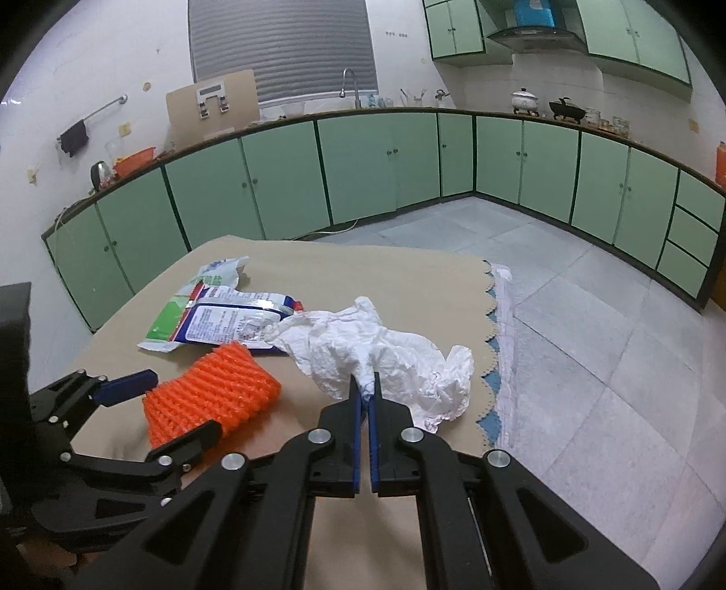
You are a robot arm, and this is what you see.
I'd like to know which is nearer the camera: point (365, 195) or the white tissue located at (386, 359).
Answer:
the white tissue located at (386, 359)
